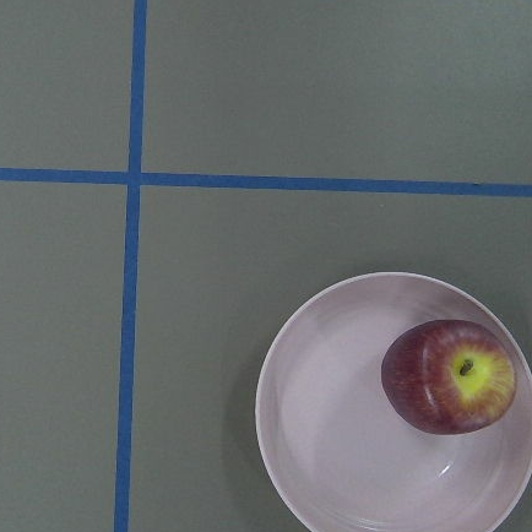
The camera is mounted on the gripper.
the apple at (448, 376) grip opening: 7.8 cm
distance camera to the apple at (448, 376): 35.4 cm
